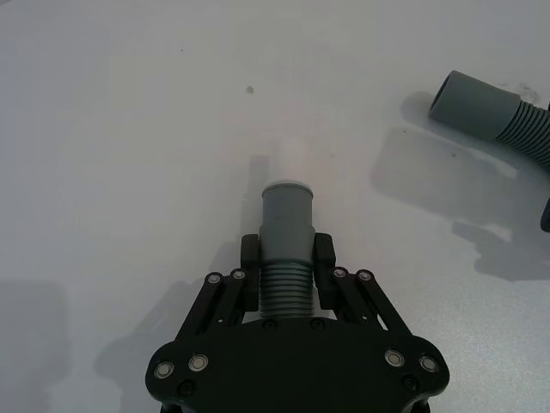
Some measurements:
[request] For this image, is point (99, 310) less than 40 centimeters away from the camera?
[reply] yes
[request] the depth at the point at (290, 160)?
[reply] 22 centimeters
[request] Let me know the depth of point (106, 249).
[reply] 20 centimeters
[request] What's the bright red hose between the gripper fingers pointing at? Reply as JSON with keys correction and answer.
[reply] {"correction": "the hose between the fingers is grey, not bright red", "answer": "it points away from the gripper, toward the top of the image"}
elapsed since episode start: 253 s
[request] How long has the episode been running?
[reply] It has been running for 253 s.
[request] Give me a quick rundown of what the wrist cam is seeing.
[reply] A black two-finger gripper is at the bottom of the view with a grey ribbed hose end between its fingers. Another similar grey hose end comes in from the right side, over a plain pale surface with some soft shadows.
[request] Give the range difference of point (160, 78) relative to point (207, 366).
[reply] 16 centimeters
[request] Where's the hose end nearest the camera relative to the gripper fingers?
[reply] between the two fingers
